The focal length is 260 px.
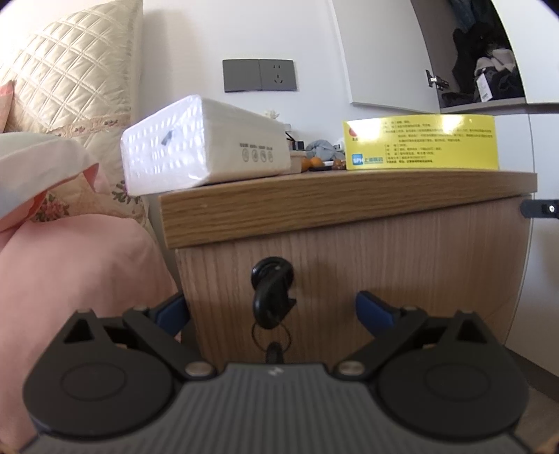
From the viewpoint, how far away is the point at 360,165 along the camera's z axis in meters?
0.247

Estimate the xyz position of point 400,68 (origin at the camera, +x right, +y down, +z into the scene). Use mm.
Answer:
(366, -488, 591)

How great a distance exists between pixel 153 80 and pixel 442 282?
62.6cm

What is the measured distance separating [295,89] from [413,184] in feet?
1.718

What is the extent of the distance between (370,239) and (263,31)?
0.620m

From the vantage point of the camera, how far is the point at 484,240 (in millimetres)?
184

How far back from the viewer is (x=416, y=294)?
0.168 metres

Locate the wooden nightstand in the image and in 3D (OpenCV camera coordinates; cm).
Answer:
[342,206], at (3.3, -1.3, 12.8)

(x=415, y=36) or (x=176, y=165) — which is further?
(x=415, y=36)

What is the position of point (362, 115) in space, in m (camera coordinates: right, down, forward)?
(0.229, -0.312, 0.615)

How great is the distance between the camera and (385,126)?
0.223 m

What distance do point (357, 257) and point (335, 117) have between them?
55.3cm

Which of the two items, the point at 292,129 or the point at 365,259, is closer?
the point at 365,259

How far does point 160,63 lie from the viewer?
452mm

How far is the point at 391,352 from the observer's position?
0.064 m

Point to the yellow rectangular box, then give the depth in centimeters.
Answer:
[420,144], 20.8 centimeters

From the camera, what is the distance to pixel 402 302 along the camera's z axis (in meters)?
0.165

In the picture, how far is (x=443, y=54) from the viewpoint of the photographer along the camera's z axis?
62.0 centimetres

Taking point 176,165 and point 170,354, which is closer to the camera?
point 170,354
